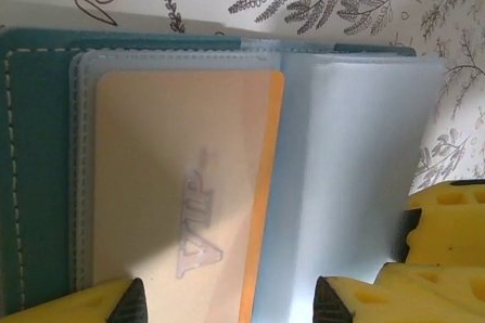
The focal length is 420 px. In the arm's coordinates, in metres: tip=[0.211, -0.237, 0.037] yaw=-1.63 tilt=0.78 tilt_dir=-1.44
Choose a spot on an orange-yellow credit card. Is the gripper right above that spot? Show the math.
Orange-yellow credit card: pixel (187, 195)
Spot straight below the gripper: (186, 267)
Gap right in the image ≈ 0.001 m
Gap up in the image ≈ 0.019 m
Image right, in the arm's axes = (cos(yaw), sin(yaw)) = (cos(-1.63), sin(-1.63)) = (-0.059, -0.998)
Image up, in the arm's axes = (-sin(yaw), cos(yaw)) = (0.998, -0.059)
Move = gap right × image right + gap up × image up = 0.001 × (-0.059, -0.998) + 0.019 × (0.998, -0.059) = (0.019, -0.002) m
Target = tip + move = (0.211, -0.237) + (0.019, -0.002) = (0.230, -0.239) m
Length of the move = √(0.019² + (-0.002)²) = 0.019 m
Lined up (within 0.02 m)? 0.019 < 0.02, so yes
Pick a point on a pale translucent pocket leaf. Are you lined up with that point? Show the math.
Pale translucent pocket leaf: pixel (361, 162)
Spot straight below the gripper: (186, 267)
Gap right in the image ≈ 0.062 m
Gap up in the image ≈ 0.014 m
Image right, in the arm's axes = (cos(yaw), sin(yaw)) = (cos(-1.63), sin(-1.63)) = (-0.059, -0.998)
Image up, in the arm's axes = (-sin(yaw), cos(yaw)) = (0.998, -0.059)
Move = gap right × image right + gap up × image up = 0.062 × (-0.059, -0.998) + 0.014 × (0.998, -0.059) = (0.010, -0.063) m
Target = tip + move = (0.211, -0.237) + (0.010, -0.063) = (0.221, -0.300) m
Length of the move = √(0.010² + (-0.063)²) = 0.064 m
Lined up (within 0.02 m)? 0.064 ≥ 0.02, so no
